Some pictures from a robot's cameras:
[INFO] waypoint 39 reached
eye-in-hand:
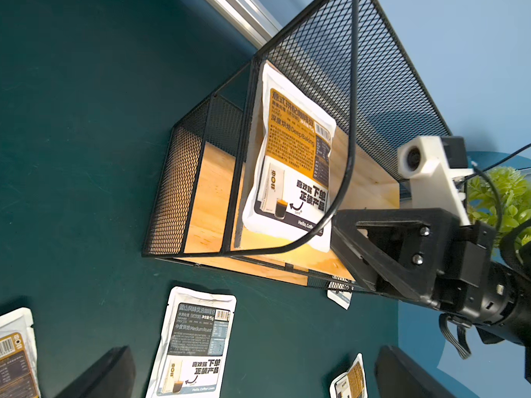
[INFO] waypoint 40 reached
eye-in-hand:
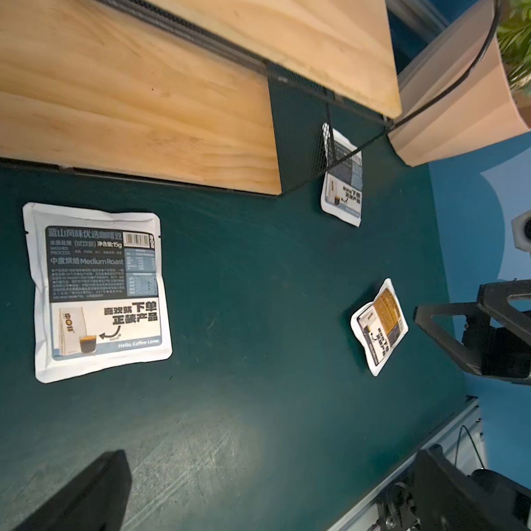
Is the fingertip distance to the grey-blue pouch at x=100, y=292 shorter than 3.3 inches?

No.

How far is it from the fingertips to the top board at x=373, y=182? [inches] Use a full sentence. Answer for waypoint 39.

The top board at x=373, y=182 is located 10.7 inches from the end effector's fingertips.

